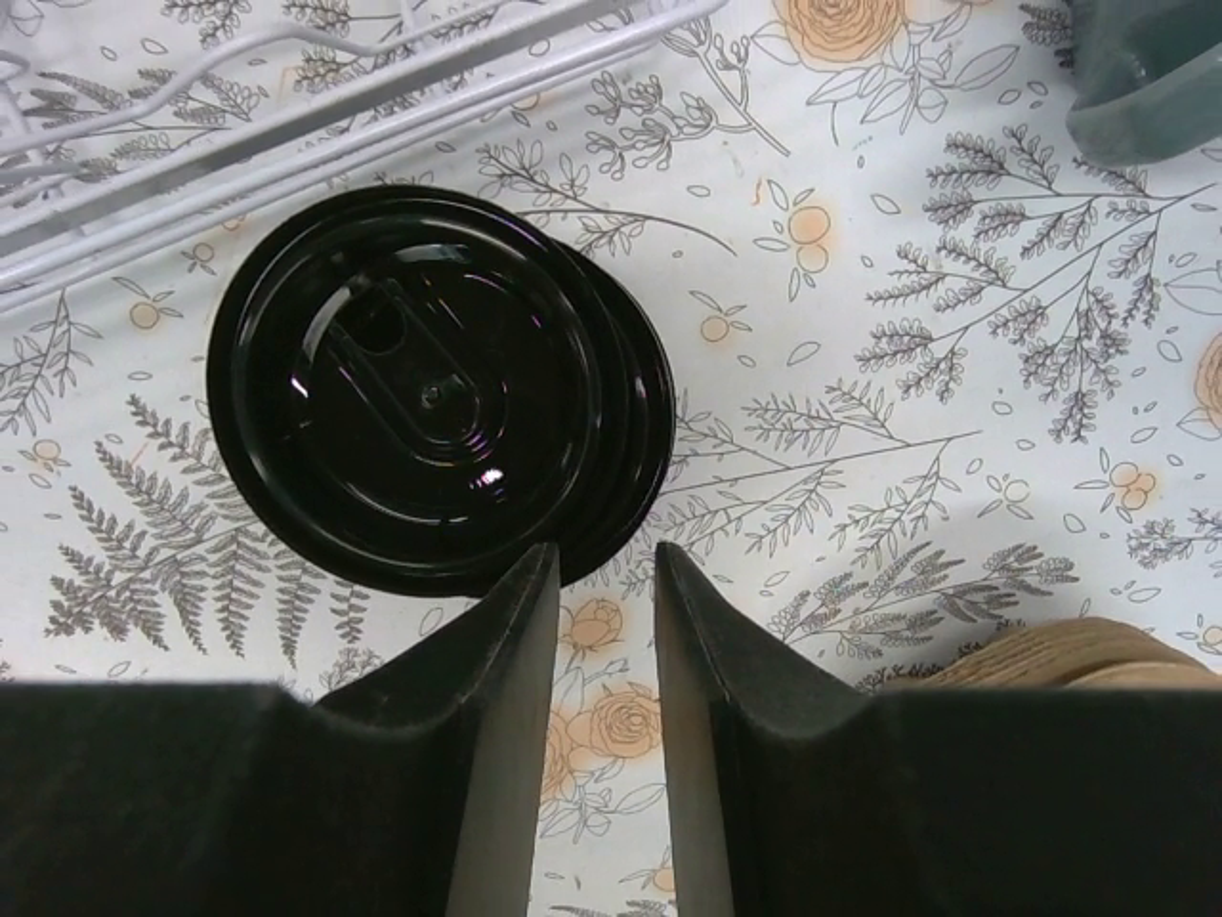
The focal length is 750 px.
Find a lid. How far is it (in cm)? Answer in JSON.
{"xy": [426, 402], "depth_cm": 17.2}
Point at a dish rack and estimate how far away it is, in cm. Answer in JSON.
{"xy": [83, 214], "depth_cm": 22.3}
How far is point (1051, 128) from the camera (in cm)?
22.5
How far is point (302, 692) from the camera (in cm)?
25.9
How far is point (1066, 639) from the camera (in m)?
0.207
